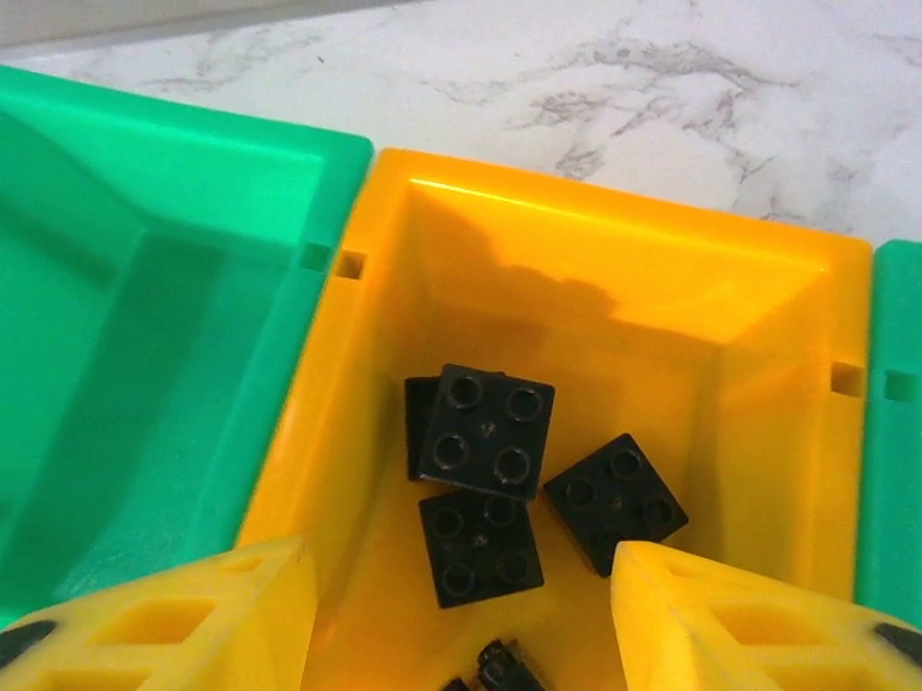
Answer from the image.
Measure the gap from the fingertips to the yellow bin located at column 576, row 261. The yellow bin located at column 576, row 261 is 9 cm away.
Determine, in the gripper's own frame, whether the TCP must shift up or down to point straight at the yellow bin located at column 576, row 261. Move up.
